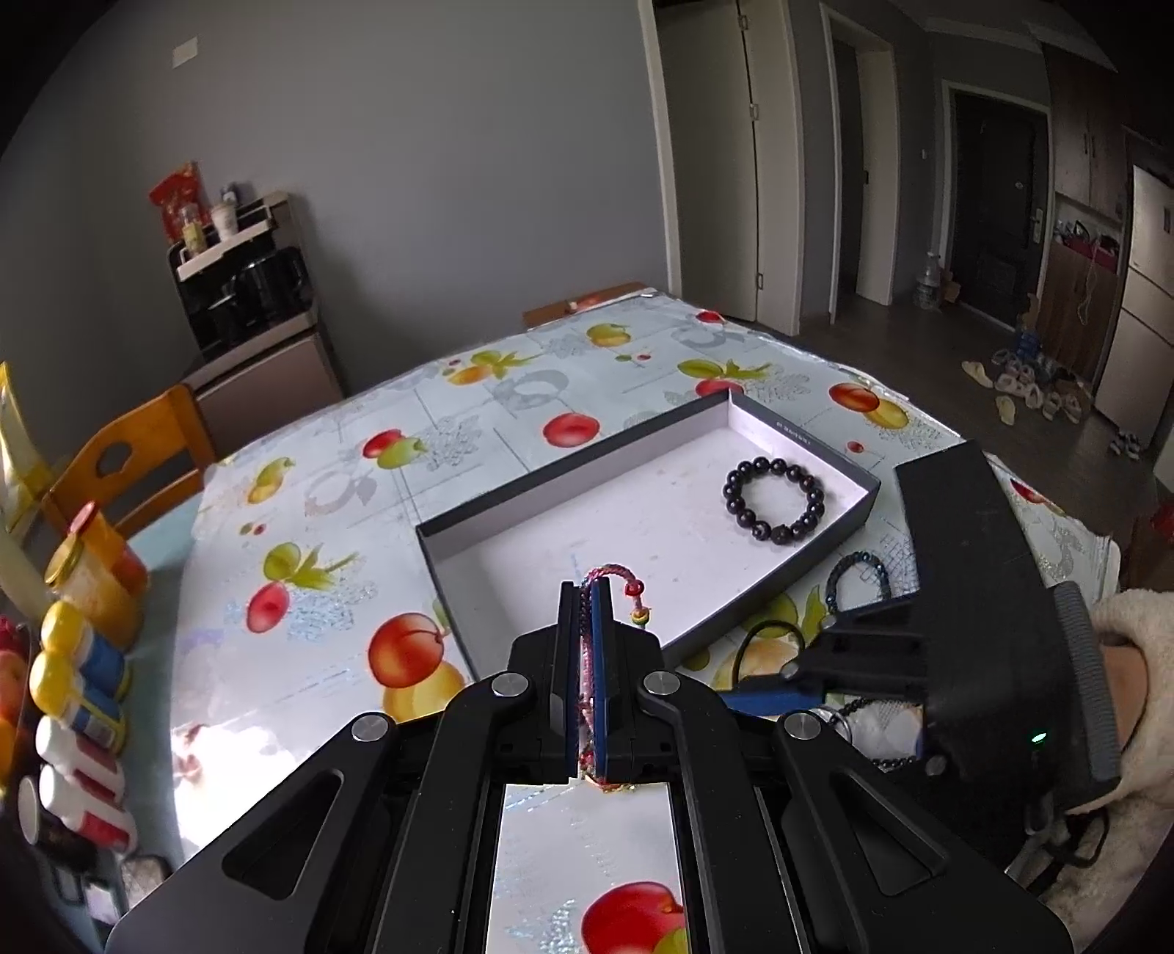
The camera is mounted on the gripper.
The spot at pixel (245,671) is 0 millimetres above the table.
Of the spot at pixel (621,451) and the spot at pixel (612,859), the spot at pixel (612,859) is lower.
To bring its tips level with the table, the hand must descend 135 millimetres.
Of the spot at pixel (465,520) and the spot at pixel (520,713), the spot at pixel (520,713) is higher.
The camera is 246 millimetres above the table.
